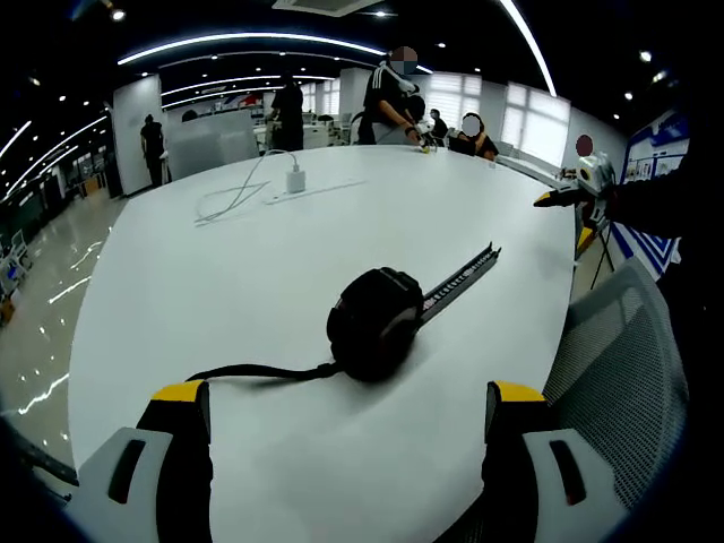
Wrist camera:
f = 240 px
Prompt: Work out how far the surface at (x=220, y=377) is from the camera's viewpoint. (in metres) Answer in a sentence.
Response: The distance between the lens and the surface at (x=220, y=377) is 0.183 metres.

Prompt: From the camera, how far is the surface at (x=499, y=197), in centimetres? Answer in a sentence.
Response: The camera sees the surface at (x=499, y=197) at a depth of 70.7 centimetres.

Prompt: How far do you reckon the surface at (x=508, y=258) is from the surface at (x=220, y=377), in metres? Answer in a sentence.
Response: Measured point to point, the surface at (x=508, y=258) and the surface at (x=220, y=377) are 0.480 metres apart.

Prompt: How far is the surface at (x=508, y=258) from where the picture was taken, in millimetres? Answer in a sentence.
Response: The range from the camera to the surface at (x=508, y=258) is 387 millimetres.

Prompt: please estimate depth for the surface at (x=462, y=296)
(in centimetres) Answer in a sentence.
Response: The z-distance from the camera to the surface at (x=462, y=296) is 29.8 centimetres.

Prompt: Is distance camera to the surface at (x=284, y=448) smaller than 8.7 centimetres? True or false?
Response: False.

